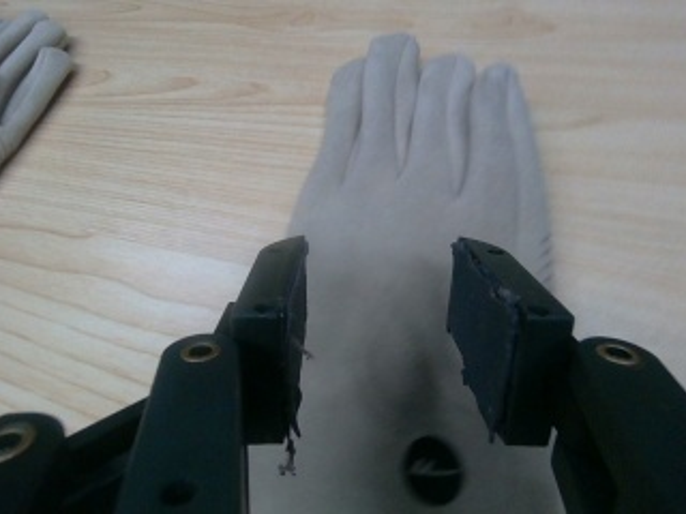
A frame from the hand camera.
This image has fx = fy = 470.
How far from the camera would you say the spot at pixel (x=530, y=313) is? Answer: 7.0 cm.
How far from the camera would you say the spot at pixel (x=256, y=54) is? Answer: 23.4 cm.
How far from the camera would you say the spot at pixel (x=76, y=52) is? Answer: 25.3 cm.
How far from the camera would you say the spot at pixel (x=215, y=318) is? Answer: 15.4 cm.
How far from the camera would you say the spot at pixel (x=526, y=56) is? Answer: 21.3 cm.
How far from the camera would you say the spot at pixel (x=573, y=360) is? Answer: 6.9 cm.
